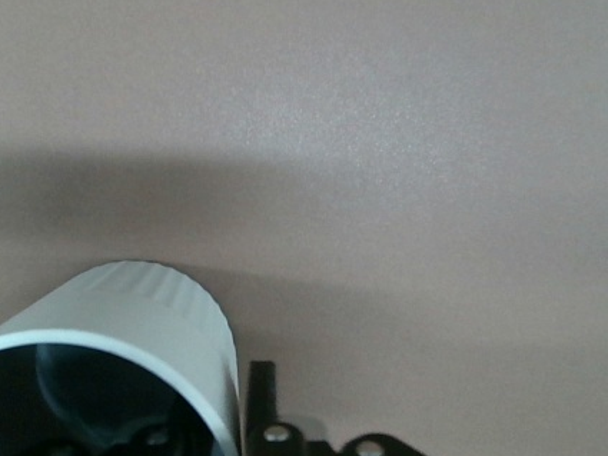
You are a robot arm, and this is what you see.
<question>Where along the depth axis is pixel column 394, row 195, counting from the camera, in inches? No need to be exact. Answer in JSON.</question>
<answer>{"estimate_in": 8}</answer>
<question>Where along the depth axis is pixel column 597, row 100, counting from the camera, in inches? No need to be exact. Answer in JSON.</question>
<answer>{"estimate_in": 8}</answer>
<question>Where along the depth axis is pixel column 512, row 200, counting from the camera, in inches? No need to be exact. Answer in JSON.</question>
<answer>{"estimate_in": 8}</answer>
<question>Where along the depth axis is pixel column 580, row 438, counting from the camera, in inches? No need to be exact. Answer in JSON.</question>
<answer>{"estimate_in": 9}</answer>
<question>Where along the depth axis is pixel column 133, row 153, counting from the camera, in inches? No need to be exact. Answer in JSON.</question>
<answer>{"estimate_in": 8}</answer>
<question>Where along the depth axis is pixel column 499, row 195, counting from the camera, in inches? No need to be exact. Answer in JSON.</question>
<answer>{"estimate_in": 8}</answer>
